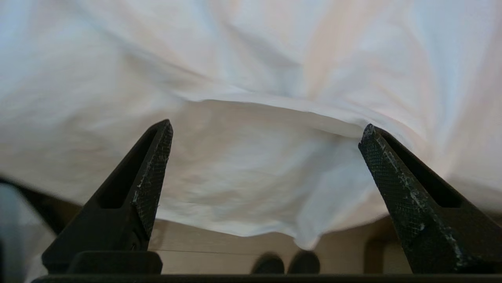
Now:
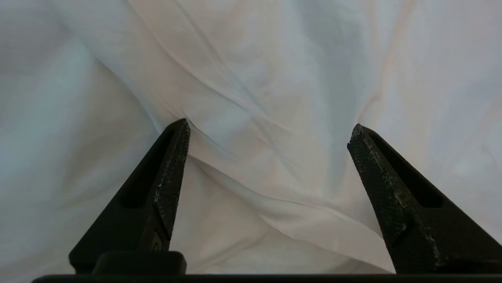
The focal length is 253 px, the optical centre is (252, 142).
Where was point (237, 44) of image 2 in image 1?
out of view
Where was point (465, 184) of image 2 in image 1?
[357, 39]
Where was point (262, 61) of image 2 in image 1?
out of view
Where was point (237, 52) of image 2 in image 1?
out of view
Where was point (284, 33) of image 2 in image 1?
out of view
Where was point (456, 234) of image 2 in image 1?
on the gripper
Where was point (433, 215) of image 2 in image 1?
on the gripper
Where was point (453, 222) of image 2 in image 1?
on the gripper
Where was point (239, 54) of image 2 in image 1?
out of view
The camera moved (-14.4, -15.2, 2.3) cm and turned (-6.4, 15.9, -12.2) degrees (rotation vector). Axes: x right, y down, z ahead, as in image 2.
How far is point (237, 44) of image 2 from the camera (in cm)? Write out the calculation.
Match in image 1: out of view, so can't triangulate
Depth ≈ 13.7 cm
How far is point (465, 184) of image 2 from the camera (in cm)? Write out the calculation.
Match in image 1: (357, 39)
Lens distortion: small
Without the rotation = (357, 39) rotated by (6.4, -15.9, 12.2) degrees = (306, 32)
Parallax in x = 306 − 465 = -159 px
Pixels from centre = 306 − 252 = 54 px
Depth = (focal length × move right − pixels from centre × move ahead) / parallax = (253 × (-14.4) − 54 × 2.3) / (-159) = (-3643.2 − 124.2) / (-159) = -3767.4 / (-159) = 23.7 cm
